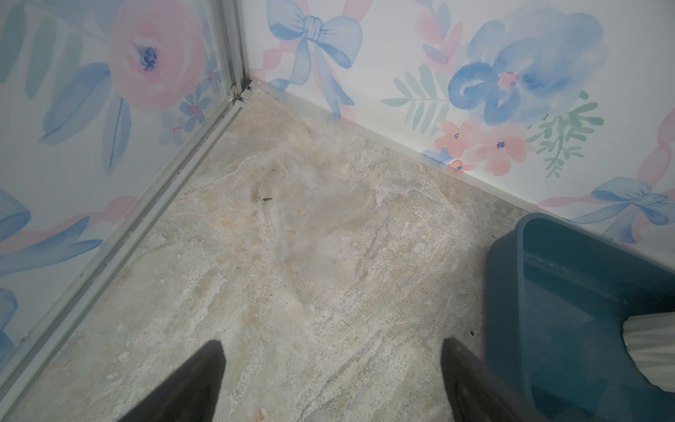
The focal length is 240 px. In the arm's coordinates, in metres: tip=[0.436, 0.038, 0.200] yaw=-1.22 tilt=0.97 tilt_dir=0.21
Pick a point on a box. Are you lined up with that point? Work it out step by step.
Box: at (512, 256)
Going straight down, the gripper lands at: (298, 348)
Gap right in the picture ≈ 0.246 m
Gap up in the picture ≈ 0.091 m
Picture right, in the arm's axes = (cos(yaw), sin(yaw)) = (cos(-1.22), sin(-1.22)) = (0.344, -0.939)
Picture up, in the arm's axes = (-sin(yaw), cos(yaw)) = (0.939, 0.344)
Move = gap right × picture right + gap up × picture up = 0.246 × (0.344, -0.939) + 0.091 × (0.939, 0.344) = (0.170, -0.200) m
New position = tip + move = (0.436, 0.038) + (0.170, -0.200) = (0.606, -0.162) m
Distance to move = √(0.170² + (-0.200)²) = 0.262 m
Lined up (within 0.02 m)? 0.262 ≥ 0.02, so no
